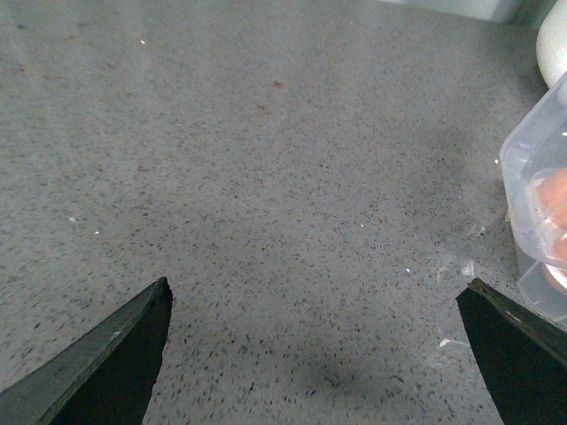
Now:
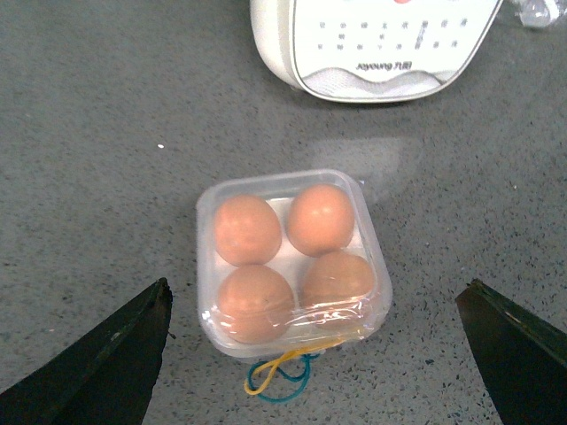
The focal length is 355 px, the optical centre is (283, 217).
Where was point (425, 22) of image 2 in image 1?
out of view
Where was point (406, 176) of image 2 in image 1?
out of view
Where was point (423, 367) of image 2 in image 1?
out of view
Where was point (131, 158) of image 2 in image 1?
[417, 121]
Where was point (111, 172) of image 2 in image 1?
[401, 126]
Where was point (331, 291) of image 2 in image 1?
out of view
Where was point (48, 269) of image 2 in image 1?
[357, 179]
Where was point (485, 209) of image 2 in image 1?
out of view
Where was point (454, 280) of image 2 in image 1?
out of view
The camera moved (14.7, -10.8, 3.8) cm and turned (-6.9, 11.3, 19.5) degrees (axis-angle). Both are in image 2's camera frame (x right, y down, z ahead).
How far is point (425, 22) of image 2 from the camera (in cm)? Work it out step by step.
In image 1: out of view, so can't triangulate
Depth by eye ≈ 25.6 cm
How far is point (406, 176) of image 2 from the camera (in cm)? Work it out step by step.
In image 1: out of view, so can't triangulate
Depth by eye ≈ 29.2 cm
